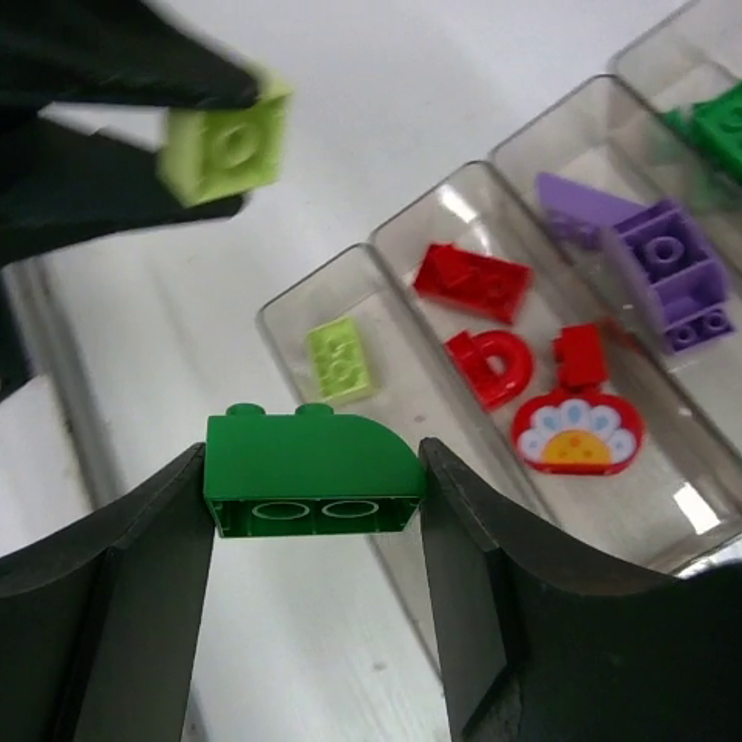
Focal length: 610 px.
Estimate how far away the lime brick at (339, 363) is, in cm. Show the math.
Real size ≈ 5.3 cm
Opposite edges: (328, 324), (351, 401)
Size in pixels = √((351 - 328)² + (401 - 324)²) = 80 px
Depth = focal length × real size / size in pixels = 610 × 5.3 / 80 = 40.4 cm
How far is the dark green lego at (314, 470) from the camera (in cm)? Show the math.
Real size ≈ 4.6 cm
Opposite edges: (204, 470), (422, 470)
Size in pixels = 422 - 204 = 218 px
Depth = focal length × real size / size in pixels = 610 × 4.6 / 218 = 12.9 cm
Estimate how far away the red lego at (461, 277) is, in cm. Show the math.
Real size ≈ 6.4 cm
Opposite edges: (421, 265), (523, 297)
Size in pixels = √((523 - 421)² + (297 - 265)²) = 107 px
Depth = focal length × real size / size in pixels = 610 × 6.4 / 107 = 36.5 cm
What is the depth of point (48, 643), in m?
0.063
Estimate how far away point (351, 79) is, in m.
0.456
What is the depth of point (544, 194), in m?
0.345
